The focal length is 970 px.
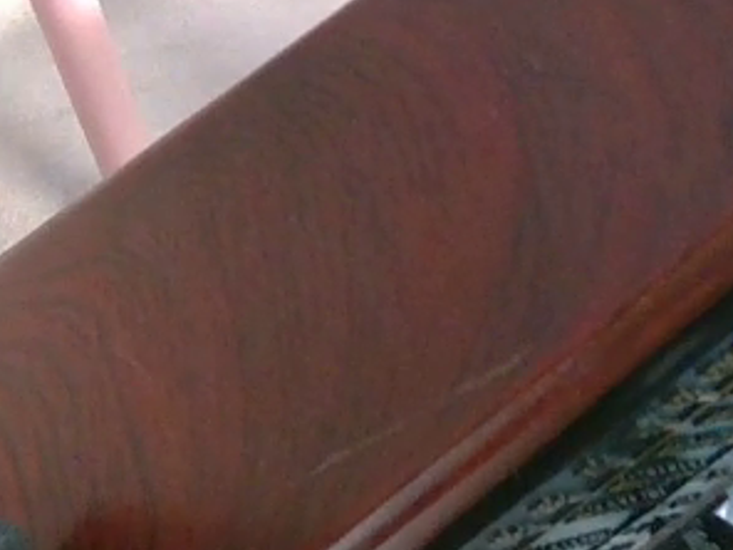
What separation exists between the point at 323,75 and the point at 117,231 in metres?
0.03

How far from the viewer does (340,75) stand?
7.5 centimetres

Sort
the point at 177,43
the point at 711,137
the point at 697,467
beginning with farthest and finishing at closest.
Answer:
1. the point at 177,43
2. the point at 697,467
3. the point at 711,137

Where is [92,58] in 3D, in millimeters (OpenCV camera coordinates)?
(-59, -46, 202)

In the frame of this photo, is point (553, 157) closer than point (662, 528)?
Yes

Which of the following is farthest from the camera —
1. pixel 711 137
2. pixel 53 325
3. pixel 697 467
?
pixel 53 325

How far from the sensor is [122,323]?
92mm

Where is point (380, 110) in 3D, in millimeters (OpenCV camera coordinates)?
(1, -12, 73)

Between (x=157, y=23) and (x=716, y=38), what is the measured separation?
11.14 inches

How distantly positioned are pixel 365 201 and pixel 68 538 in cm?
4.7

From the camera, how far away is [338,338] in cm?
7.3

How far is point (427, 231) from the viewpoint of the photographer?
0.225 ft

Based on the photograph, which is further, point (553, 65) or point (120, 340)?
point (120, 340)

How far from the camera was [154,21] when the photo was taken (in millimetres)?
315

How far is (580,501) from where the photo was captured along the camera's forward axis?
75 millimetres

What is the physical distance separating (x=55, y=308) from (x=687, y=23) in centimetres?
7.0

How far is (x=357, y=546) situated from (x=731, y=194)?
36 millimetres

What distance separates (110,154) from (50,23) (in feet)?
0.13

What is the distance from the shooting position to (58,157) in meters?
0.26

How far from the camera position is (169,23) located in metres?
0.32

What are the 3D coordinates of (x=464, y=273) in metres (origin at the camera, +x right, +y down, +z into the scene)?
(0.007, 0.000, 0.066)

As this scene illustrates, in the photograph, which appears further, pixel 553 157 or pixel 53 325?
pixel 53 325

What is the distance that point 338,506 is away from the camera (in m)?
0.07
